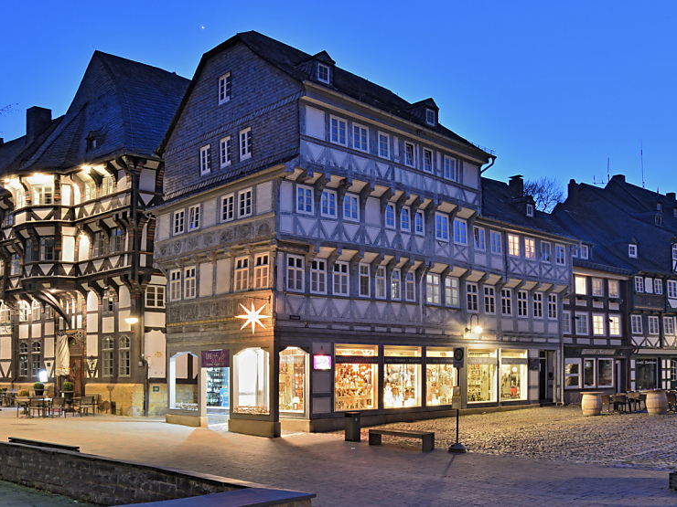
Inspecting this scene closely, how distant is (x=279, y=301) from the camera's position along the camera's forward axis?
2407cm

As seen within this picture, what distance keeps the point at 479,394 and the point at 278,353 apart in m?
12.1

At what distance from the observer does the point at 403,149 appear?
28.6 metres

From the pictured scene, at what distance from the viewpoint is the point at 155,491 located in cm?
1184

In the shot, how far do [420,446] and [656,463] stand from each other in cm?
562

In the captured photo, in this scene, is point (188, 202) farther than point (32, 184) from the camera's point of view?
No

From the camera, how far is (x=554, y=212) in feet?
172

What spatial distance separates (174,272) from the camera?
1138 inches

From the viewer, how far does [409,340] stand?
28.7 meters

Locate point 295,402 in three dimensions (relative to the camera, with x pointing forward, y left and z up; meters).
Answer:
(25.33, 1.31, -4.60)

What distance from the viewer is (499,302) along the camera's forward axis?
112 ft

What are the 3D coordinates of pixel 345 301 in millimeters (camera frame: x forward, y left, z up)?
(26249, -214, -1545)

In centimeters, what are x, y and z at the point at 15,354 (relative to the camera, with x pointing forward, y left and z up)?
(3974, 1586, -498)

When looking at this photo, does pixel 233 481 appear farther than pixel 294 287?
No

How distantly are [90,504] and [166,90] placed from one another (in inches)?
1160

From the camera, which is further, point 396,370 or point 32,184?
point 32,184

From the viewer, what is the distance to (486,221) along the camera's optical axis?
108 ft

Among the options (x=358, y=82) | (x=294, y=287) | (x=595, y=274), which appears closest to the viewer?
(x=294, y=287)

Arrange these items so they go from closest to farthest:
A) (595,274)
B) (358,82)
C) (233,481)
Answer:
(233,481), (358,82), (595,274)

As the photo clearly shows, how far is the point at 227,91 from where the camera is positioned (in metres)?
27.6

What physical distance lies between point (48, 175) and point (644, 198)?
3750cm

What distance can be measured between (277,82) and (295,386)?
9468mm

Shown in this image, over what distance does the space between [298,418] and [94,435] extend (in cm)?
598
